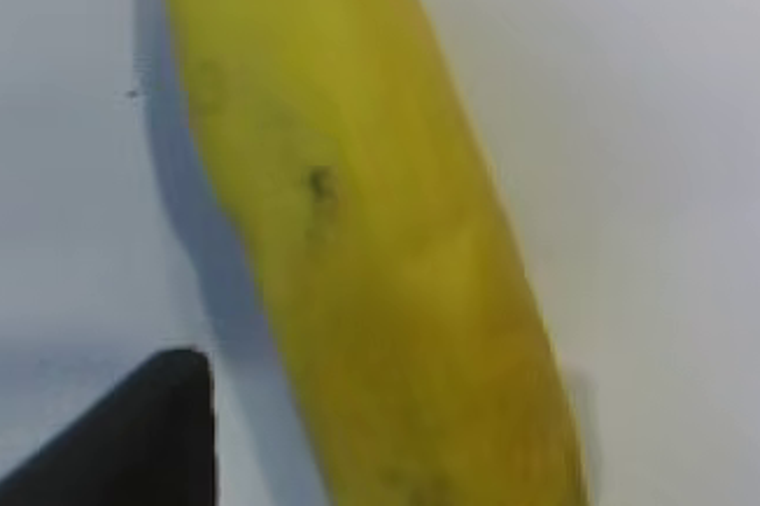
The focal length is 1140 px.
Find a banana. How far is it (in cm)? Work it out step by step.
Pixel: (383, 304)
Endpoints: (265, 316), (512, 237)
Apparent size = √((512 - 265)² + (316 - 237)²) = 259 px
Real size ≈ 3.2 cm
Distance from the camera = focal length × real size / apparent size = 1140 × 3.2 / 259 = 14.1 cm
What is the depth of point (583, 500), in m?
0.149
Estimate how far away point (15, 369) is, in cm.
16.5
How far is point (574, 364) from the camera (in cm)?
17.5
